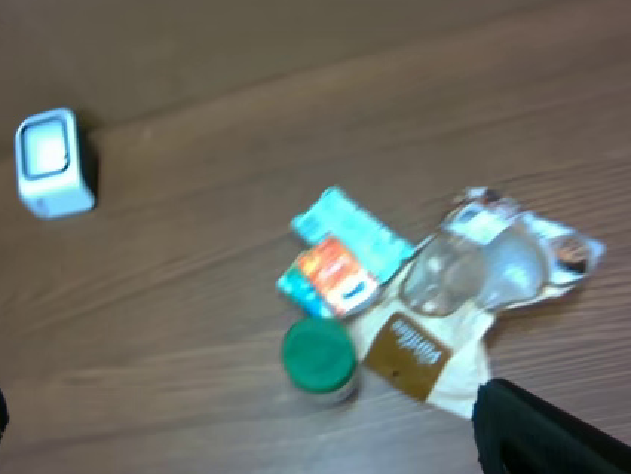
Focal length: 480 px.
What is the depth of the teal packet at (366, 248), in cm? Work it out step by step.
Real size ~ 11.5 cm
Opposite edges: (312, 207), (396, 271)
Size in the image = sqrt((396 - 312)**2 + (271 - 207)**2) = 106 px
Distance = focal length * real size / size in the image = 480 * 11.5 / 106 = 52.1 cm
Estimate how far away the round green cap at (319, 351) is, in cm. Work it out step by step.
Real size ~ 6.3 cm
Opposite edges: (319, 320), (319, 393)
Size in the image = 393 - 320 = 73 px
Distance = focal length * real size / size in the image = 480 * 6.3 / 73 = 41.4 cm
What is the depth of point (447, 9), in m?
0.64
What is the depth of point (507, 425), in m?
0.08
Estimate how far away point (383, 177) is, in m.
0.58
